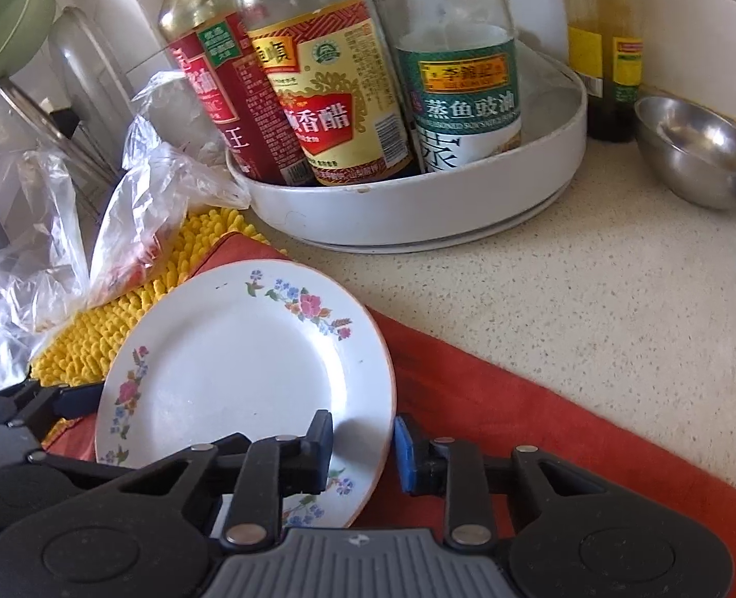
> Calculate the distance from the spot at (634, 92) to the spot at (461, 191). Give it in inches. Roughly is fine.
The direct distance between the spot at (634, 92) and the spot at (461, 191) works out to 8 inches.
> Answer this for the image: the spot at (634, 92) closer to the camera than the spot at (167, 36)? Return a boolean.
false
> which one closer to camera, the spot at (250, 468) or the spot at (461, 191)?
Depth-wise, of the spot at (250, 468) and the spot at (461, 191), the nearer is the spot at (250, 468).
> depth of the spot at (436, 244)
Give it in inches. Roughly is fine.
The distance between the lens and the spot at (436, 244) is 9 inches.
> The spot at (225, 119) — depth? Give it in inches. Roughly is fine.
Along the camera's viewing axis, the spot at (225, 119) is 8 inches out.
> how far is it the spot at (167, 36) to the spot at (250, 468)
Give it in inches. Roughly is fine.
Measured in 3D, the distance from the spot at (167, 36) to the spot at (250, 468) is 9 inches.
